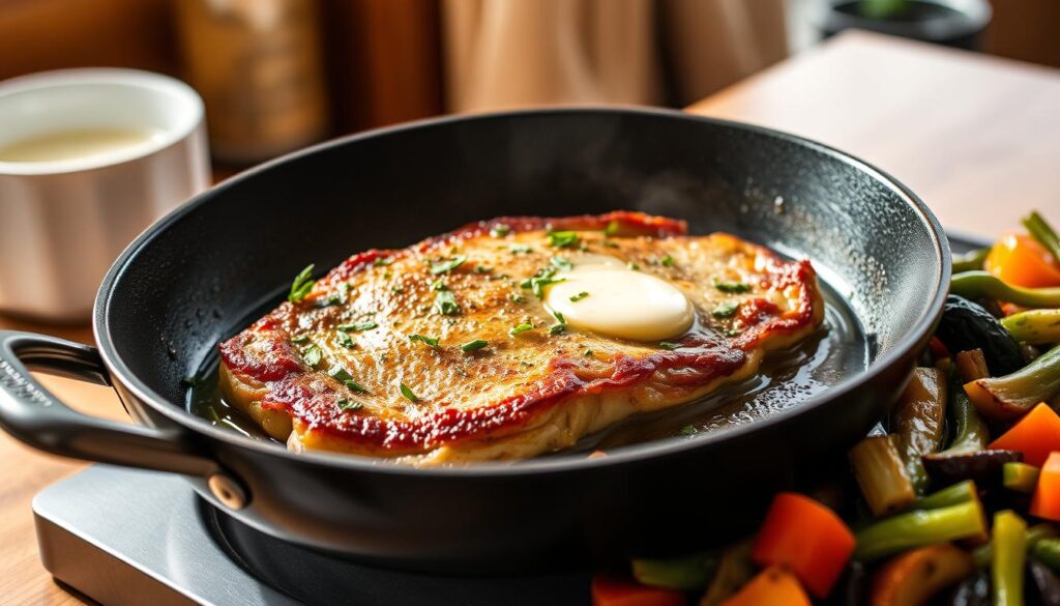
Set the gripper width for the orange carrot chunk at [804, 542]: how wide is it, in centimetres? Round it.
3 cm
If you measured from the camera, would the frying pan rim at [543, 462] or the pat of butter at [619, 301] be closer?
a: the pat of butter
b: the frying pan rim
b
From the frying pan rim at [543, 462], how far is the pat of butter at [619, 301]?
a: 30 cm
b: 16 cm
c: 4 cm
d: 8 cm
b
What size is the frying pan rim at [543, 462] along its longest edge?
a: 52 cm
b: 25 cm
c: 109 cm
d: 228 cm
b
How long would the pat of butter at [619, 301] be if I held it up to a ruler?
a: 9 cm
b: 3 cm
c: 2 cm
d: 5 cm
d
